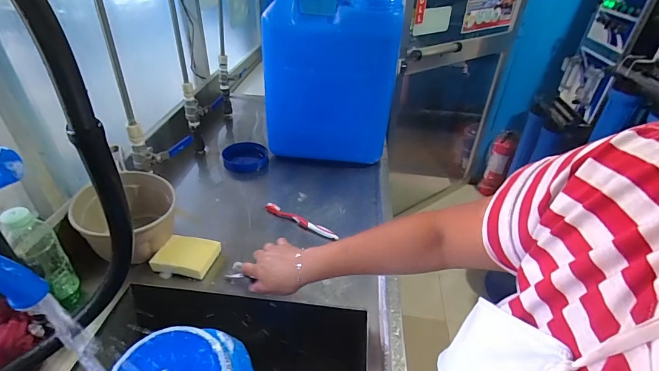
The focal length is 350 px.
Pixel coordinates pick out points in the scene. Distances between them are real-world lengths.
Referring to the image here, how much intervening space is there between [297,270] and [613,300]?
0.387 metres

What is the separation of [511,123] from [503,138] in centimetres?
9.9

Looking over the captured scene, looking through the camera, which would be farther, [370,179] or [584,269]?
[370,179]

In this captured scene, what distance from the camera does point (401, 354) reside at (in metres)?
0.536

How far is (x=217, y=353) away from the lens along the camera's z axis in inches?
14.51

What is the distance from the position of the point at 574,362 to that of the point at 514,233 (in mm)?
122

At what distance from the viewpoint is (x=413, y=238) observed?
470 mm

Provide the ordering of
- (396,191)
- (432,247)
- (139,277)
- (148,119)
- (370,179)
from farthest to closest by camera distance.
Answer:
(396,191) > (148,119) > (370,179) > (139,277) > (432,247)

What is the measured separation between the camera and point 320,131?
0.919 metres

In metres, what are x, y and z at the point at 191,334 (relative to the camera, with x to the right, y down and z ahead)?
(-0.151, 0.163, 0.378)

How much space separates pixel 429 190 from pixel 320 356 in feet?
5.984

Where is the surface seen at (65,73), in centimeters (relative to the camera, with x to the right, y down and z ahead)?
(-20.2, -8.6, 26.6)

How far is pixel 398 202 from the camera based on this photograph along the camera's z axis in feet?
7.668

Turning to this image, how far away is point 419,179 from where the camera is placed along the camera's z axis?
251.3 cm

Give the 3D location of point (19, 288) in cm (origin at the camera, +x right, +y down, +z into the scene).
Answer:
(-19.3, 6.4, 21.6)

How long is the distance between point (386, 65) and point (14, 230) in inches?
29.94

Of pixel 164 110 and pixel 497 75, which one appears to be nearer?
pixel 164 110

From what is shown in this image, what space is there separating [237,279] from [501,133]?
2.089 metres

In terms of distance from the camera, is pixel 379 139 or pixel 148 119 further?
pixel 148 119

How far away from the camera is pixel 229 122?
3.906 ft

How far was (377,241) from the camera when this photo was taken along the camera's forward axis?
49.1 centimetres

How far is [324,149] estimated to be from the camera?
0.943 metres

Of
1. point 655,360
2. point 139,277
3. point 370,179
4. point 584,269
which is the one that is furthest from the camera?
point 370,179
